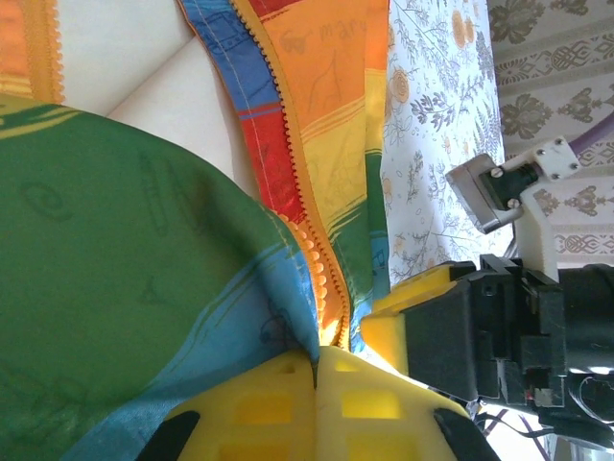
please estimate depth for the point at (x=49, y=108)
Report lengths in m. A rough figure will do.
0.10
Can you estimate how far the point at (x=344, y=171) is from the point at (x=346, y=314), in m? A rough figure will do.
0.08
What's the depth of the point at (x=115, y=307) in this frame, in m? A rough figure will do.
0.10
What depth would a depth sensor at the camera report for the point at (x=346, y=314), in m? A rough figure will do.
0.21
